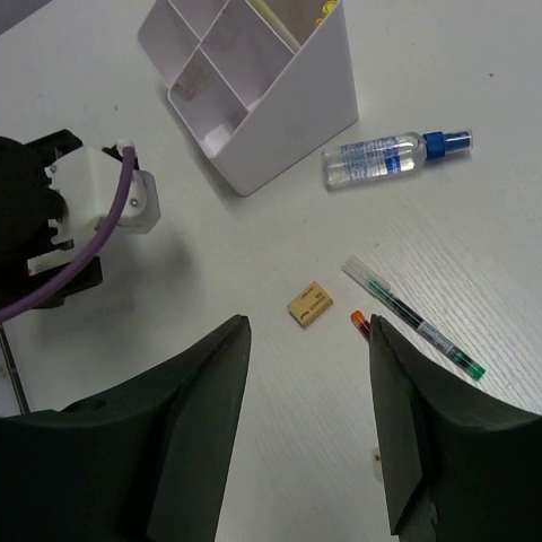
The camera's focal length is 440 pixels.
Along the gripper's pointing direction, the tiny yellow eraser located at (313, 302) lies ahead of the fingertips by 135 mm.
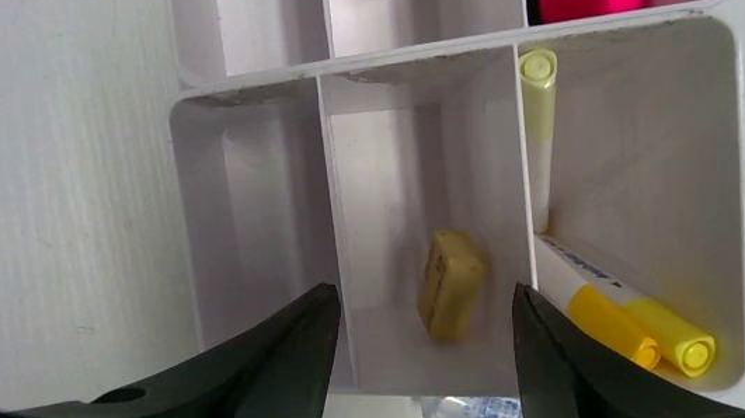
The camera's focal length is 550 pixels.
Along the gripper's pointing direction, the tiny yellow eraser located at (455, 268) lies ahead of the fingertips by 20 mm.
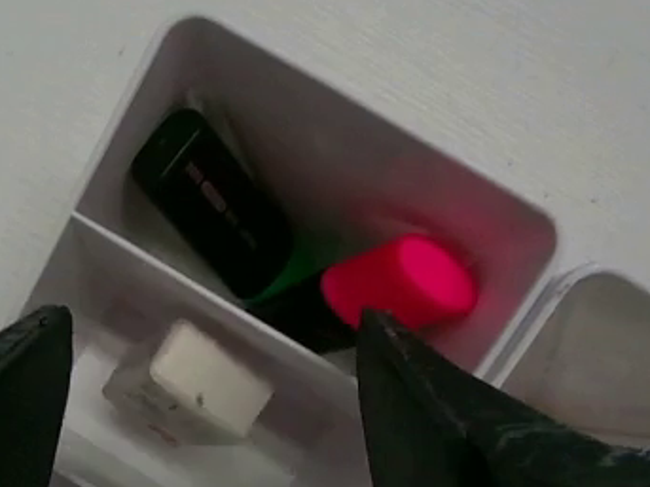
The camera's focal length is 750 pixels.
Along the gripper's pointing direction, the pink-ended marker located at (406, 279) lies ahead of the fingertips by 23 mm.
